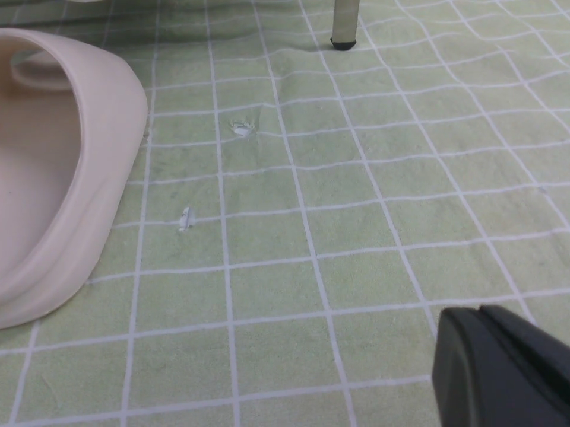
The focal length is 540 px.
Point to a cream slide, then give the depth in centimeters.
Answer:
[18, 177], 32.7 centimeters

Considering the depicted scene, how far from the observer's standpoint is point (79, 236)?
28.2 cm

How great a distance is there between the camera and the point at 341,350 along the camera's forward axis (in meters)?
0.26

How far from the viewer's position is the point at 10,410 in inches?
9.22

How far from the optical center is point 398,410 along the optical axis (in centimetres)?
23.5

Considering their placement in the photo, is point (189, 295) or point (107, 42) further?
point (107, 42)

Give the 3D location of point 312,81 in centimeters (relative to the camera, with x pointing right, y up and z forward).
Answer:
(2.2, 10.8, 44.5)

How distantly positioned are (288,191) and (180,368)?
13.8 cm

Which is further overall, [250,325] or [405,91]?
[405,91]

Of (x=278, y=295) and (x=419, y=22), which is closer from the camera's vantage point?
(x=278, y=295)

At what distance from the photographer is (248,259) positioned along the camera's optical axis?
30.1 cm

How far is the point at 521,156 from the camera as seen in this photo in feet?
1.20

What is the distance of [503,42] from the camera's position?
0.49m

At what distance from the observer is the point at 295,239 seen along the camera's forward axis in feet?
1.02

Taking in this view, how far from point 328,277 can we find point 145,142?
0.589 ft

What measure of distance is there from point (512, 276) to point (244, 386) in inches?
5.95

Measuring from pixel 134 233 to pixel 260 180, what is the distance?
0.09 m

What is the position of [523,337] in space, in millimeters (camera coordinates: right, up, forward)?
(39, -20, 91)
